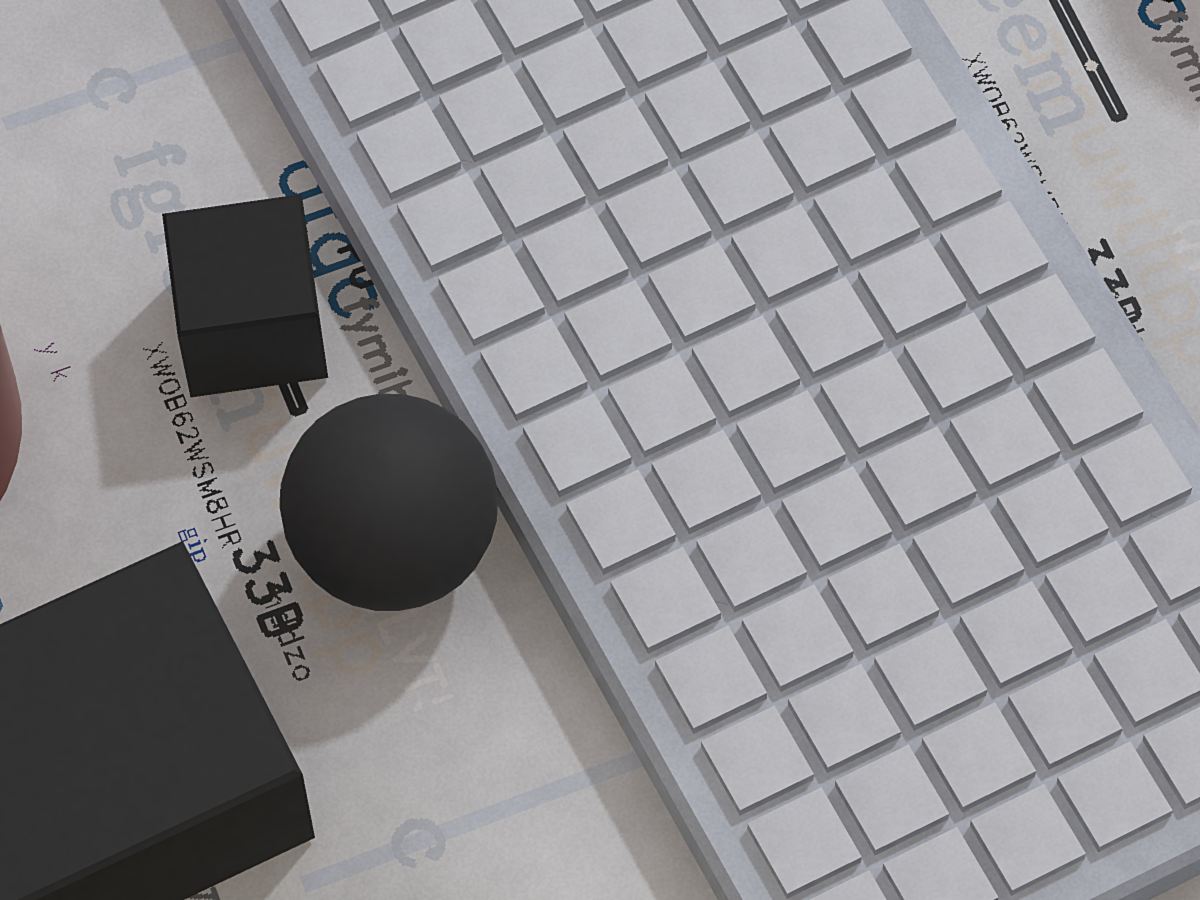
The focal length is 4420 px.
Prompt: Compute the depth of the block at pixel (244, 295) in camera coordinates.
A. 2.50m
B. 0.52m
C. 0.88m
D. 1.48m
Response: C. 0.88m

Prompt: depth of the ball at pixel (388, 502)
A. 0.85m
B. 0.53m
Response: A. 0.85m

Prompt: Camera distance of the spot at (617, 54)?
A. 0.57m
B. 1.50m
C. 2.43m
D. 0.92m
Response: D. 0.92m

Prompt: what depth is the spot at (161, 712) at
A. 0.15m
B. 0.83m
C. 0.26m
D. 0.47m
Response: B. 0.83m

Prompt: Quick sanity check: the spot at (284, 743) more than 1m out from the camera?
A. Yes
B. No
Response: B. No

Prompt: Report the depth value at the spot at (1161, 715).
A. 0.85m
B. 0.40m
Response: A. 0.85m

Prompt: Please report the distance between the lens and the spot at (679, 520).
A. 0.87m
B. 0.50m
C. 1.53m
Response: A. 0.87m

